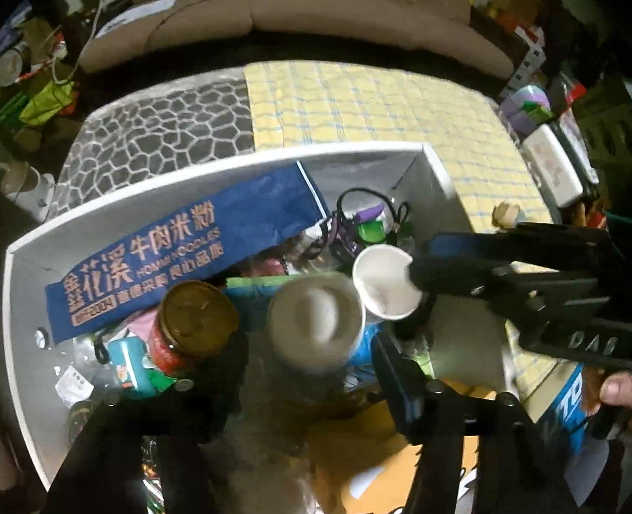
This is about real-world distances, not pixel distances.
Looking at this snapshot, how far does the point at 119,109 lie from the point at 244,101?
224mm

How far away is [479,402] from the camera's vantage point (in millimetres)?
68

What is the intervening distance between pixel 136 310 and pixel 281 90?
340mm

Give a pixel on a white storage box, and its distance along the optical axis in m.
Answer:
(349, 149), 0.176 m

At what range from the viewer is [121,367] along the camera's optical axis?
16.1cm

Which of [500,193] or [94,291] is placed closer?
[94,291]

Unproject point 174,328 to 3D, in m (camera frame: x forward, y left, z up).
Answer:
(0.122, 0.077, -0.039)

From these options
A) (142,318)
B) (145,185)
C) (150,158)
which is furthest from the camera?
(150,158)

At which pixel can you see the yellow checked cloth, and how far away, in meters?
(379, 105), 0.343 meters

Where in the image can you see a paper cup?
(315,319)

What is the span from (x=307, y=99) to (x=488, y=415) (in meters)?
0.390

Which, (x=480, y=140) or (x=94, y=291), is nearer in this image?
(x=94, y=291)

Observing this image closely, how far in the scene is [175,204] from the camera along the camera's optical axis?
6.41 inches

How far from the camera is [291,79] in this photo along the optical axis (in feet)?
1.097

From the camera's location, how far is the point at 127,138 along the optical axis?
26.5 centimetres

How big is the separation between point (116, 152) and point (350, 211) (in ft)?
1.067

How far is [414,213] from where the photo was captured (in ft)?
0.717

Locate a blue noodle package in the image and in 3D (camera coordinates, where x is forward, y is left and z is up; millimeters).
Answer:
(180, 249), at (152, 88, 6)

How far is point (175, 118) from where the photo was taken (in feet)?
0.936

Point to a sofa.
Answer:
[315,17]

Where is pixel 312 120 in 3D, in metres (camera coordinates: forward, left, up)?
(0.308, 0.004, 0.180)

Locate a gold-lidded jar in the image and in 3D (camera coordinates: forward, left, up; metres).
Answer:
(193, 319), at (0.132, 0.069, -0.035)

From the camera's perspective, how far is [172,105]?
29.3 cm
